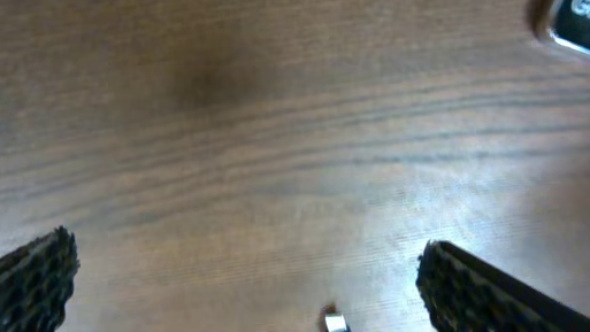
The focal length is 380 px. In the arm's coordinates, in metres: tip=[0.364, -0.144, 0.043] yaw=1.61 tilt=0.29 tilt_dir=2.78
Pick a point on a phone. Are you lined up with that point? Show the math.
Phone: pixel (579, 23)
Where the gripper would land: (239, 189)
Gap right in the image: about 0.129 m
Gap up in the image: about 0.064 m
Image right, in the arm's axes = (cos(yaw), sin(yaw)) = (cos(1.61), sin(1.61)) = (-0.039, 0.999)
Image up, in the arm's axes = (-sin(yaw), cos(yaw)) = (-0.999, -0.039)
Move = gap right * image right + gap up * image up = 0.129 * (-0.039, 0.999) + 0.064 * (-0.999, -0.039) = (-0.069, 0.126) m
Target = tip + move = (0.364, -0.144) + (-0.069, 0.126) = (0.295, -0.018) m
Distance to move = sqrt((-0.069)^2 + 0.126^2) = 0.144 m
Lined up (within 0.02 m)? 0.144 >= 0.02, so no
